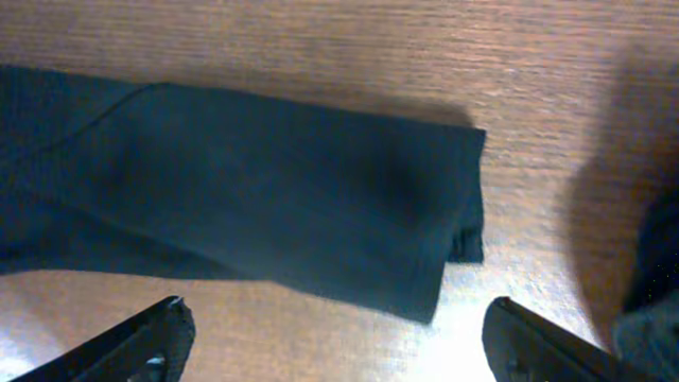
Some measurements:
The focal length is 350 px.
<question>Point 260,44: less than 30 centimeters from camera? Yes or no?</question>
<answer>yes</answer>
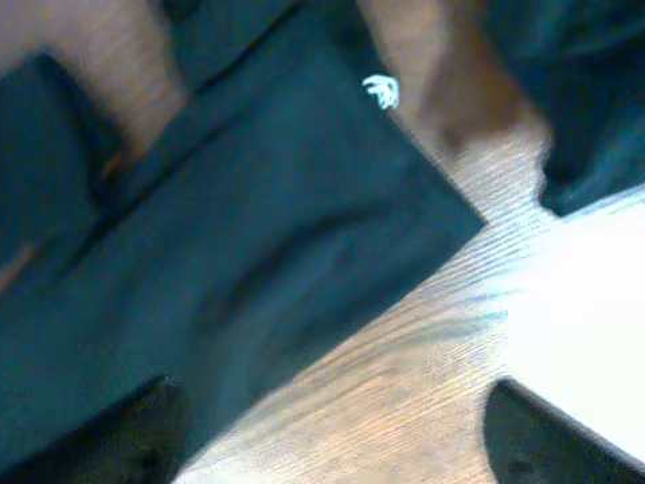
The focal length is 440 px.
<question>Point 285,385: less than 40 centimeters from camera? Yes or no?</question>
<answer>yes</answer>
